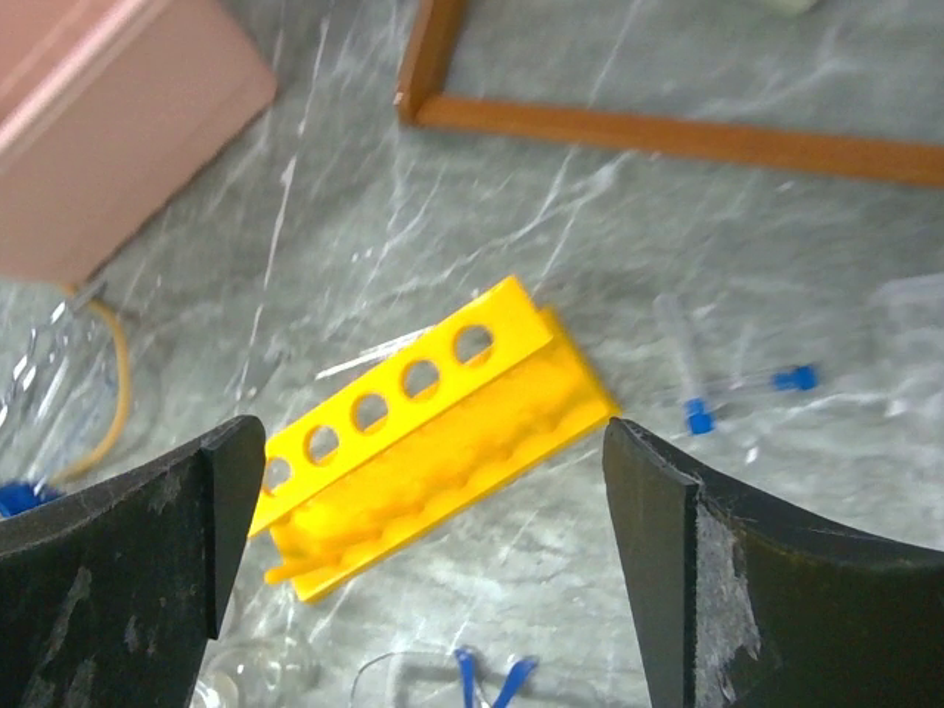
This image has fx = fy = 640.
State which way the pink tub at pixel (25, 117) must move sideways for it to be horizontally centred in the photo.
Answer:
Right
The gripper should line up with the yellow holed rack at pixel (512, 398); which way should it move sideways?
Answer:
Right
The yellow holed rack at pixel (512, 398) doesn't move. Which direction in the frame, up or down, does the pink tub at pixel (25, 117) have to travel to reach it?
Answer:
Down
